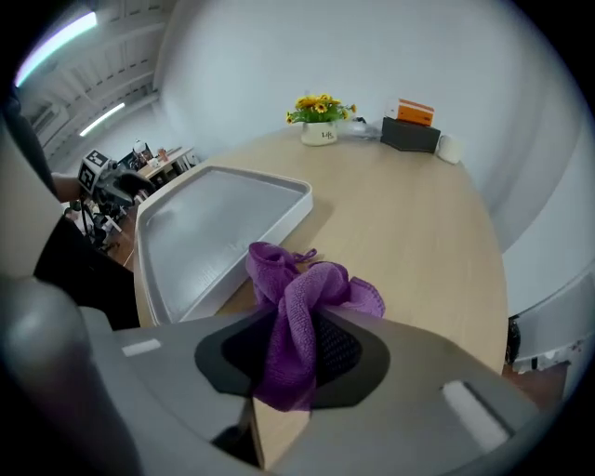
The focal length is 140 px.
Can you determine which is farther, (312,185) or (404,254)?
(312,185)

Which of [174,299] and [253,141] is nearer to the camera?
[174,299]

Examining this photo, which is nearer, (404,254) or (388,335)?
(388,335)

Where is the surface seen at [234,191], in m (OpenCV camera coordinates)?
(-0.125, -0.089, 0.263)

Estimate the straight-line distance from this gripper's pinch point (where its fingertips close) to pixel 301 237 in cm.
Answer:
9.0

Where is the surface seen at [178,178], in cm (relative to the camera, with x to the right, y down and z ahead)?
(-50.2, -24.4, 47.1)

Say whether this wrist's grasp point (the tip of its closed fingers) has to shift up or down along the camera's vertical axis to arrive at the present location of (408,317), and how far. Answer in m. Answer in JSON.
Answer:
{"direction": "down", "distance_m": 0.024}

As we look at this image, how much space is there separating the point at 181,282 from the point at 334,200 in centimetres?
25.2

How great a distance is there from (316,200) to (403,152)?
0.424m

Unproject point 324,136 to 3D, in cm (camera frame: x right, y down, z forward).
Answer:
(9.5, -33.4, 41.1)

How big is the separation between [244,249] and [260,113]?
1267 mm

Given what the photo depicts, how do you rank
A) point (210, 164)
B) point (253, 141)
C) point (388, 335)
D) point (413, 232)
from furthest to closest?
point (253, 141)
point (210, 164)
point (413, 232)
point (388, 335)

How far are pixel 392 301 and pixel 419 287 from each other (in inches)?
1.51

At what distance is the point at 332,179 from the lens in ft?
0.881

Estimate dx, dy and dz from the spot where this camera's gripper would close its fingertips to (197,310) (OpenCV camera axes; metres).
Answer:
(-0.087, 0.019, 0.001)

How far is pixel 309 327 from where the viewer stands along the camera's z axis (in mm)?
79

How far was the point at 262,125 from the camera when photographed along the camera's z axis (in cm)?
99.1

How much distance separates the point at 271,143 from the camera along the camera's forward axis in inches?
21.27

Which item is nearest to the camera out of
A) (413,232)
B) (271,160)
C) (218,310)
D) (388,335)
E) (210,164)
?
(388,335)

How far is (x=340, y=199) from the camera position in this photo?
0.224m

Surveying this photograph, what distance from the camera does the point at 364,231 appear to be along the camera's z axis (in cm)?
17.4

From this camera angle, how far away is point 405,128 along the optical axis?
1.026 ft

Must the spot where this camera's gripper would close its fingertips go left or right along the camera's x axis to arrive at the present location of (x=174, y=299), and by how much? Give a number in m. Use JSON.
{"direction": "left", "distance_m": 0.142}

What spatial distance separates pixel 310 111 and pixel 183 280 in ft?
1.785

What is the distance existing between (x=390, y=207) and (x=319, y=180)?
5.64 inches

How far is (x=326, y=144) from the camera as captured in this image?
0.435 metres

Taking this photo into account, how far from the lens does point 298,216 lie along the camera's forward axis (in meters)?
0.183
